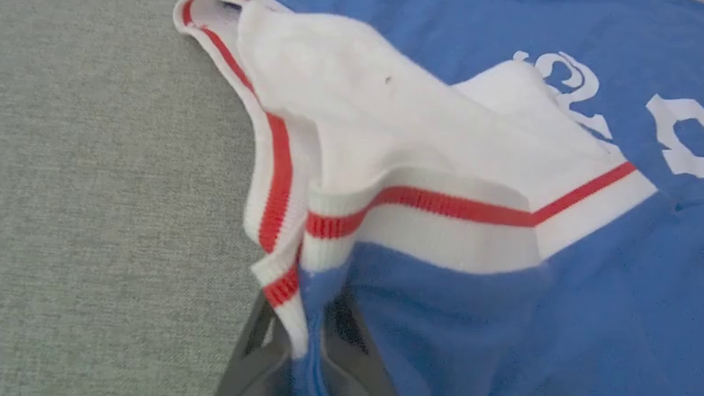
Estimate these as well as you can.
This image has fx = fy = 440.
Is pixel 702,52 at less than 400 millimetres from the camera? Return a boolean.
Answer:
true
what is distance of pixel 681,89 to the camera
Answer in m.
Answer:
0.241 metres
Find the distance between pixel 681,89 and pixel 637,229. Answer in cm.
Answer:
12.5 centimetres
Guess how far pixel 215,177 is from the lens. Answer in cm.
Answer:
16.1 centimetres
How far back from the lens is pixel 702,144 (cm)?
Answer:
21.8 centimetres
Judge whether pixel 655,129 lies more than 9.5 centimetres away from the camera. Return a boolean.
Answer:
true
